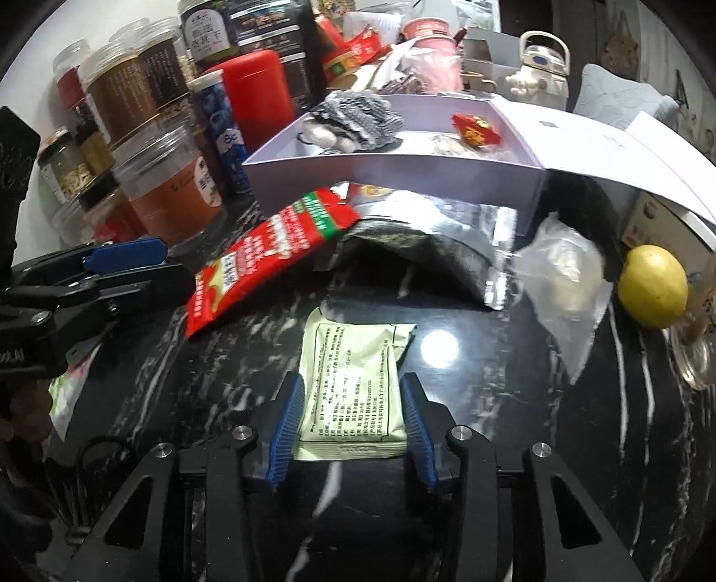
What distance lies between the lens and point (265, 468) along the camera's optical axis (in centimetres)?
6.3

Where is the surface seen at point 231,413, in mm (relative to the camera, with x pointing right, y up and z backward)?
(-67, -65, -127)

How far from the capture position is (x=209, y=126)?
8.47 inches

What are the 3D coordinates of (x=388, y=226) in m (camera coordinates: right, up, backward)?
(0.016, 0.034, -0.145)

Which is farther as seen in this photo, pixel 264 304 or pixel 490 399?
pixel 264 304

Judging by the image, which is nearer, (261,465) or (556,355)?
(261,465)

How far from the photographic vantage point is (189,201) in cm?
20.0

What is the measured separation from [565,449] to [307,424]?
126mm

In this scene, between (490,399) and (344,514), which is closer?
(344,514)

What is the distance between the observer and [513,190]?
6.20 inches

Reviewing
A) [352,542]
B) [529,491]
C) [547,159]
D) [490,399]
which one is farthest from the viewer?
[547,159]

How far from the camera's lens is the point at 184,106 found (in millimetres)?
190

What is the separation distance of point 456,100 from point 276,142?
235 millimetres

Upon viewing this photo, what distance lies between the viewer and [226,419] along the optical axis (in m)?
0.125

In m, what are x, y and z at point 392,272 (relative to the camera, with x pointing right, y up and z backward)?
(0.022, 0.012, -0.176)

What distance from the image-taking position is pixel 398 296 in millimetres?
163

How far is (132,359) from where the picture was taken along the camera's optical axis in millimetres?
157

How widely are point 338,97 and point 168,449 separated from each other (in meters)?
0.306

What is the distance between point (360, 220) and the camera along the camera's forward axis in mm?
151

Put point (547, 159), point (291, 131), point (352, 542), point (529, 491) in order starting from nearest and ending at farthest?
point (529, 491)
point (352, 542)
point (547, 159)
point (291, 131)

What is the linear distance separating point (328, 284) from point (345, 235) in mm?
37

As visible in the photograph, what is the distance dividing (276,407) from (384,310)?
0.285 feet

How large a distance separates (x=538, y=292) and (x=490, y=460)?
89 millimetres
